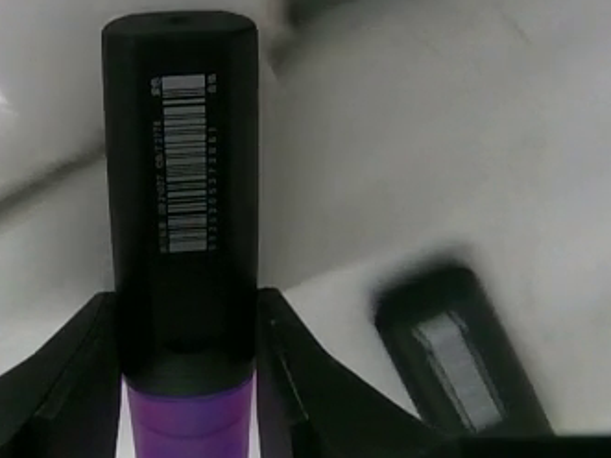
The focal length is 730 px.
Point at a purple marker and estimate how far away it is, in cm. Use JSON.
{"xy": [181, 69], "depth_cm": 11.1}
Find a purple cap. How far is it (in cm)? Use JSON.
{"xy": [189, 438], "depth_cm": 13.8}
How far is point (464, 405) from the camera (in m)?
0.16
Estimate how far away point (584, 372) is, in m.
0.18
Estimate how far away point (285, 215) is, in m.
0.15
